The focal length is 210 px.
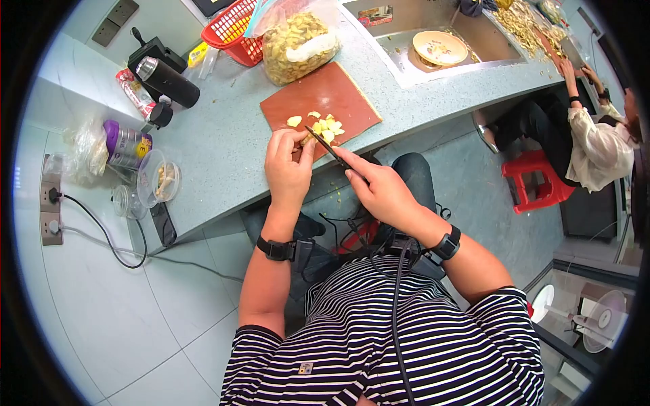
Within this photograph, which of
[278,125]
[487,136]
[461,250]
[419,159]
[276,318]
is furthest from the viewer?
[487,136]

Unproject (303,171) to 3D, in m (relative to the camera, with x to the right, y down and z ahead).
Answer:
(-0.049, -0.043, 0.355)

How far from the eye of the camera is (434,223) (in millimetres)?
303

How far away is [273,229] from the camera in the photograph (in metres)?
0.363

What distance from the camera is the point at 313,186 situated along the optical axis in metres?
1.171

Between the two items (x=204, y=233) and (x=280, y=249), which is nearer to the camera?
(x=280, y=249)

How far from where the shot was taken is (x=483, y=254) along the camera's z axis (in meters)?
0.273

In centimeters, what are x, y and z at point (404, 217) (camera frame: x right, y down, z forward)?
(11.2, 3.1, 30.8)

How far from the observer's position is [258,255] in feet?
1.199

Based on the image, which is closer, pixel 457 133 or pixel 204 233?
pixel 204 233

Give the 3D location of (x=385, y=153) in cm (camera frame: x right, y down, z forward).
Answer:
(31.2, -25.3, 115.3)

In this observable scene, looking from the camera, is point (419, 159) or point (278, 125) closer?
point (278, 125)

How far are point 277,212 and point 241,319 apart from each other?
223mm

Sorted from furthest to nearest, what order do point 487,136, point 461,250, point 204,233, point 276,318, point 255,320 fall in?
point 487,136 > point 204,233 > point 276,318 > point 255,320 > point 461,250

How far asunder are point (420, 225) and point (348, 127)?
228mm

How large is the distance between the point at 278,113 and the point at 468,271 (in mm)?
471

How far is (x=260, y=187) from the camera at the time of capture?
1.364 feet

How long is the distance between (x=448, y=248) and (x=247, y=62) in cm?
60.6

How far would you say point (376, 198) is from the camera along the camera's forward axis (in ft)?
1.027

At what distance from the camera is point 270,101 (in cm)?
40.9

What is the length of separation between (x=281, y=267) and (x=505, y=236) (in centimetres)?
145.5

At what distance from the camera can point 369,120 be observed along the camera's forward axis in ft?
1.273

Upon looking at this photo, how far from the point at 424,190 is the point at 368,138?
29.4 cm
